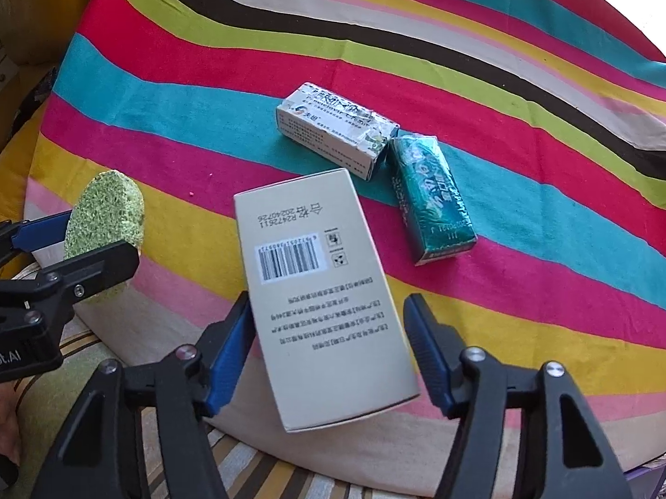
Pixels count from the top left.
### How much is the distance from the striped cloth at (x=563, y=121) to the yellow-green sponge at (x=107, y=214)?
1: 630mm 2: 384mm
2: 384mm

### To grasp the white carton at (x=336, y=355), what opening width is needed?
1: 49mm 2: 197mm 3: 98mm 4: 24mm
1: 49mm

